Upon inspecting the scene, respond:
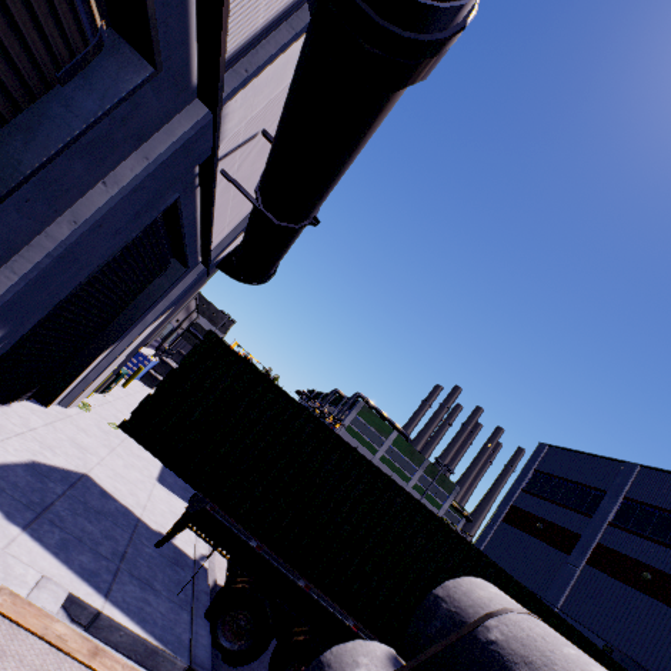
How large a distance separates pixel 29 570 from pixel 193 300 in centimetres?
3251

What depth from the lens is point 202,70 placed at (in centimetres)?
452

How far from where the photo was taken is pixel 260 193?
7695 mm

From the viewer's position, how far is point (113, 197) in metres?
4.77

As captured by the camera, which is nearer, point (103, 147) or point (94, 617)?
point (103, 147)

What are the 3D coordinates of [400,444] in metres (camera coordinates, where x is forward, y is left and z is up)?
(76.95, -11.46, -18.96)

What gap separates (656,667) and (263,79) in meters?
27.1

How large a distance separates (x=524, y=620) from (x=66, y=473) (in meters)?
8.01

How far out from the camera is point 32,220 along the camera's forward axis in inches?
168

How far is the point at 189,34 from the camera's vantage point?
159 inches

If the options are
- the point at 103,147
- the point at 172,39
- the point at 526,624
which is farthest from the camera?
the point at 103,147

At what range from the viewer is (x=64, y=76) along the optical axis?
145 inches

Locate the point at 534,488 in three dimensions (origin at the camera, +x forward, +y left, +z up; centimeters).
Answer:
(3253, -1496, -1153)

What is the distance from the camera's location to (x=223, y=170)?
7678mm

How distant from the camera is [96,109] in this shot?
12.4 ft

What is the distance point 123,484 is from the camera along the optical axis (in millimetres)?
9613

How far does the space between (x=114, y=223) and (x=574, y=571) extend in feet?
97.6

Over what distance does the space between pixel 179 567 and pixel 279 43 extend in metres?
7.91

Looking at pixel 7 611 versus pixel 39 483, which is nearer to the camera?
pixel 7 611

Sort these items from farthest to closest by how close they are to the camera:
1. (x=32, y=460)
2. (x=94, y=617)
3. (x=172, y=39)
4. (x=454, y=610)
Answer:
(x=32, y=460) > (x=94, y=617) > (x=172, y=39) > (x=454, y=610)

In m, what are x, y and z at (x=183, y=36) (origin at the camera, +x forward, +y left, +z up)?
(3.98, 1.22, 2.44)

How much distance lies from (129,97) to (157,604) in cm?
611

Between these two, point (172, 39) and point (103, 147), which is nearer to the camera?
point (172, 39)
